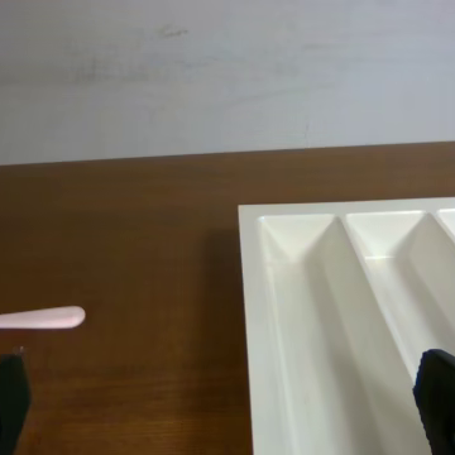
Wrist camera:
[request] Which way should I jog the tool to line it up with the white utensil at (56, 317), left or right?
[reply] left
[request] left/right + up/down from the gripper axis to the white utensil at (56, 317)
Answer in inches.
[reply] 5.5 left, 5.7 down
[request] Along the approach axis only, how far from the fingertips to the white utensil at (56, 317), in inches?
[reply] 7.9
